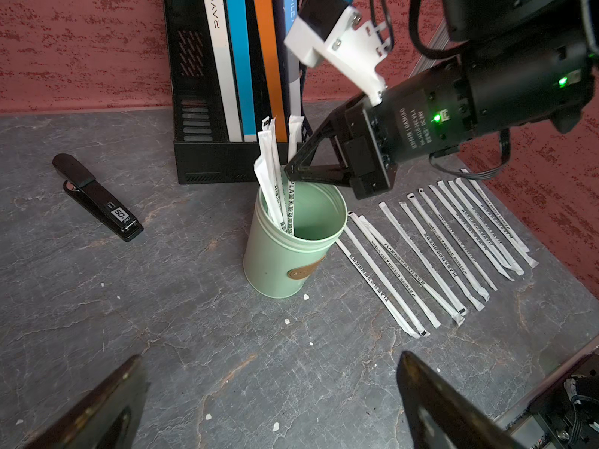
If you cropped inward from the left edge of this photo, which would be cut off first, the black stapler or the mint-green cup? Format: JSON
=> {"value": "the black stapler"}
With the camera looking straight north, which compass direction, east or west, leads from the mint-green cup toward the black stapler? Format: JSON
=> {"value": "west"}
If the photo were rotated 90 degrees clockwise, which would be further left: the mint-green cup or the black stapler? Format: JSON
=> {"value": "the mint-green cup"}
